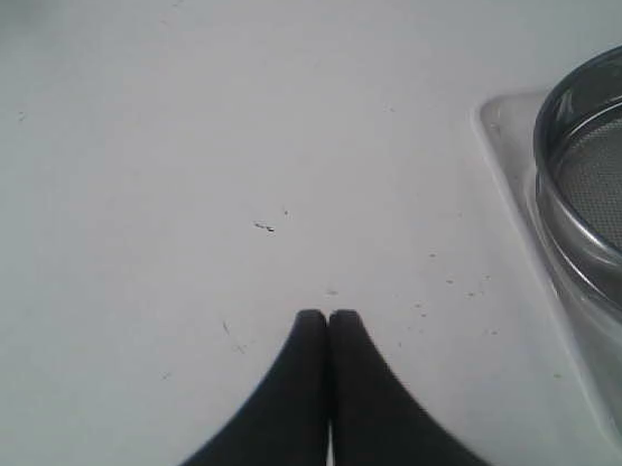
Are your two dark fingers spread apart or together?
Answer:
Together, or nearly so
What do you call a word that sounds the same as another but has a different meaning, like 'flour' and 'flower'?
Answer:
It is called a homophone.
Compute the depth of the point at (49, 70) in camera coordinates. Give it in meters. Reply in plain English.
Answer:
The range from the camera to the point at (49, 70) is 0.491 metres.
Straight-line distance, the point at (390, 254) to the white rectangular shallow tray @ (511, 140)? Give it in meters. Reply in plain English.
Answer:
From the point at (390, 254) to the white rectangular shallow tray @ (511, 140) it is 0.120 metres.
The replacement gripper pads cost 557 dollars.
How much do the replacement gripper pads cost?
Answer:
They cost 557 dollars.
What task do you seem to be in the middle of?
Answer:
It isn't clear from this view, but it may involve the round mesh item in the tray at the right.
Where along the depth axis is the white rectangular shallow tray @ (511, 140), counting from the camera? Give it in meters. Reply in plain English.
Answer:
By my estimate, the white rectangular shallow tray @ (511, 140) is 0.343 metres from the camera.
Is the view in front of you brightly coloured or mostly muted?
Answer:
The image is mostly muted, with soft, greyish tones.
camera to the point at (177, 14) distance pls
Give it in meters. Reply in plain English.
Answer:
The depth of the point at (177, 14) is 0.545 metres.
